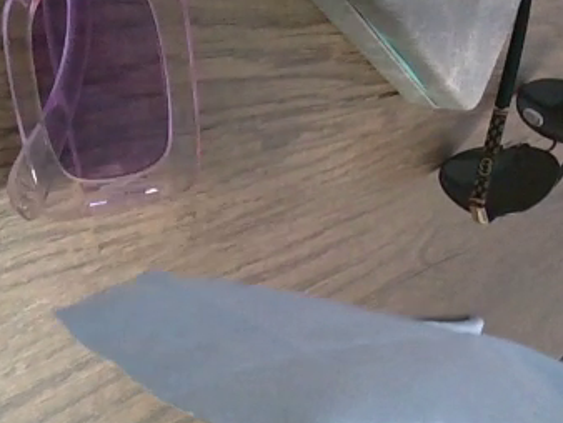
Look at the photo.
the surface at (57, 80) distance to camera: 18 cm
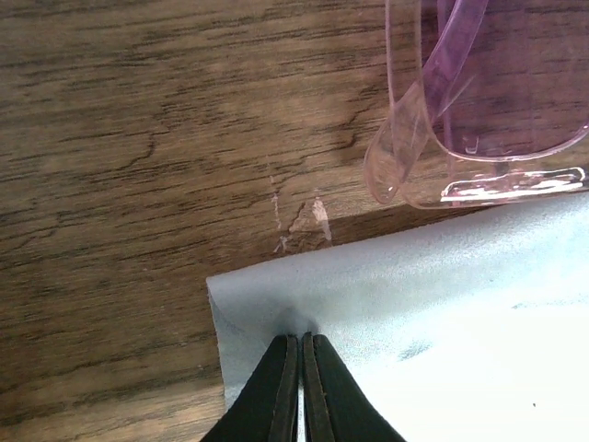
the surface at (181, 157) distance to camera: 8 cm
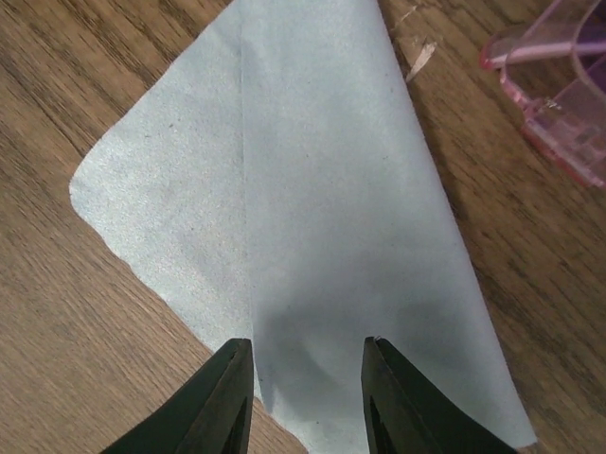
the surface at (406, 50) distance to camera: 9 cm
